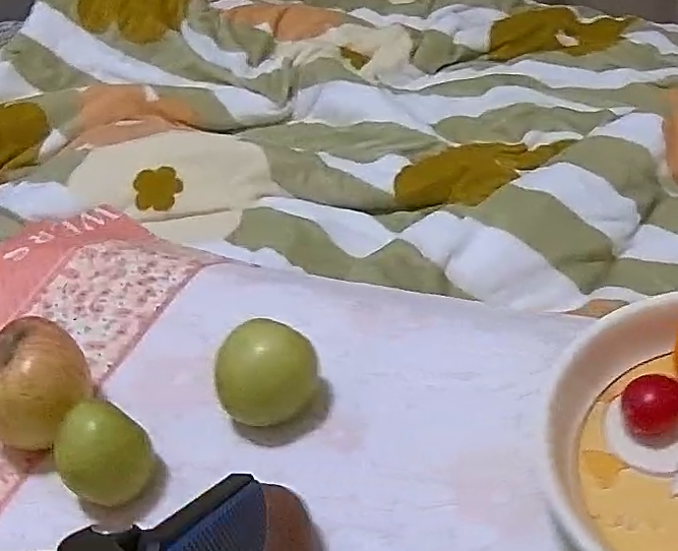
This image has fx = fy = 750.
The distance from the camera to the point at column 480, row 90 exceeds that to the cream plate at column 567, row 493 by 74cm.
The distance between the camera and the point at column 23, row 337 comes out to 39cm.
Relative to the camera, the red fruit at column 656, row 405 sits at a depth of 33cm.
Of the two, the point at column 465, row 215 and the point at column 395, row 10, the farther is the point at column 395, row 10.
The 3D distance between the point at column 23, row 337 and the cream plate at column 567, row 493 comes to 29cm.
From the lens, the point at column 517, row 37 is about 117cm away.
